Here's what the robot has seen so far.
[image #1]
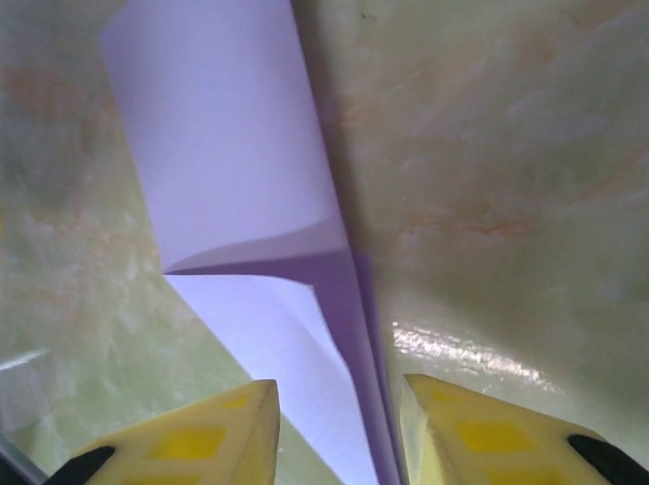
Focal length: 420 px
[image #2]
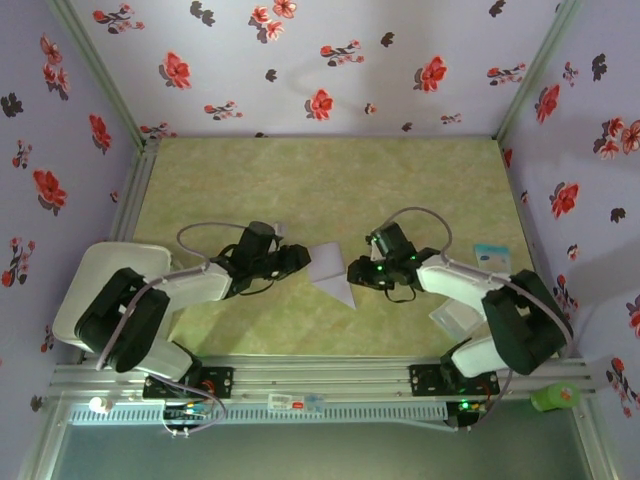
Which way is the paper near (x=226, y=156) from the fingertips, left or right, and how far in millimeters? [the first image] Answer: 39 left
